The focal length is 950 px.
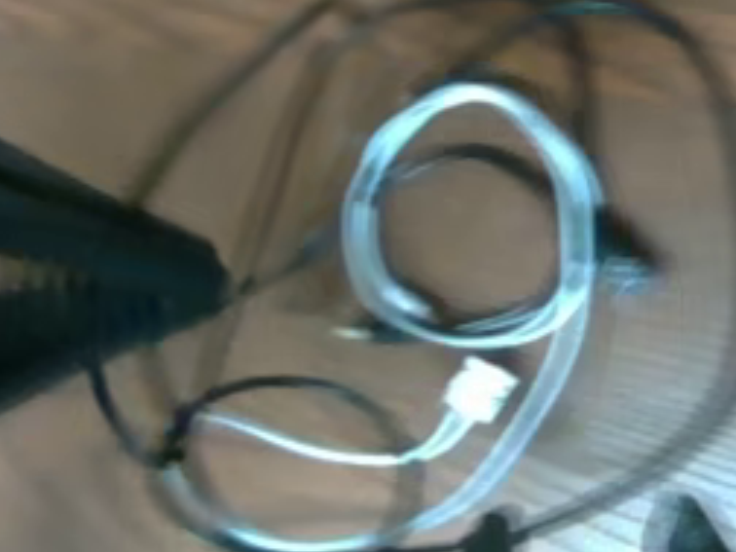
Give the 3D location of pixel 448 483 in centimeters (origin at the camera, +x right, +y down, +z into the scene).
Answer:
(3.4, 8.6, 39.6)

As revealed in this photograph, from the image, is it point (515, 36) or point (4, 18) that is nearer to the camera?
point (515, 36)

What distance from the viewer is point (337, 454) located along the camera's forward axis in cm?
43.4

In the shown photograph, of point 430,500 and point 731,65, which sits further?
point 430,500

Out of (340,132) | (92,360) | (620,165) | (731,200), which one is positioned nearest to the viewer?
(92,360)

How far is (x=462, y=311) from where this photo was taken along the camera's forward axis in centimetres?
39.4

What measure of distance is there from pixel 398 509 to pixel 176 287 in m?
0.206

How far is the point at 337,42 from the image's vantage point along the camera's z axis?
0.441 metres

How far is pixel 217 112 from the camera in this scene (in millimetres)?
487

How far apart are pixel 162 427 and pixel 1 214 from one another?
0.307m

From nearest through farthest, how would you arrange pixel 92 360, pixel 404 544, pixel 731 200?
1. pixel 92 360
2. pixel 731 200
3. pixel 404 544

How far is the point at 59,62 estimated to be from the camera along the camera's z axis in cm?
56.6

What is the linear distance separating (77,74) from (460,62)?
0.249 metres

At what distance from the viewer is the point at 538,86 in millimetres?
374

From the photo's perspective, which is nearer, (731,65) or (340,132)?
(731,65)

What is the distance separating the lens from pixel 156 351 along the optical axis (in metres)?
0.510

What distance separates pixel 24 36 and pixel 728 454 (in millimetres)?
459

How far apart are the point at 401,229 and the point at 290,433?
11.0 cm

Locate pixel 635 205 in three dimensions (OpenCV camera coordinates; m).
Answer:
(0.101, -0.026, 0.347)

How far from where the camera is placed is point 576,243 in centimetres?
36.2

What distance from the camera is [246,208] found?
473 mm

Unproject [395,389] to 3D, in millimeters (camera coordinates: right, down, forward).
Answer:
(14, 49, 414)

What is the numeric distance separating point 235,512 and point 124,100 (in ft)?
0.725
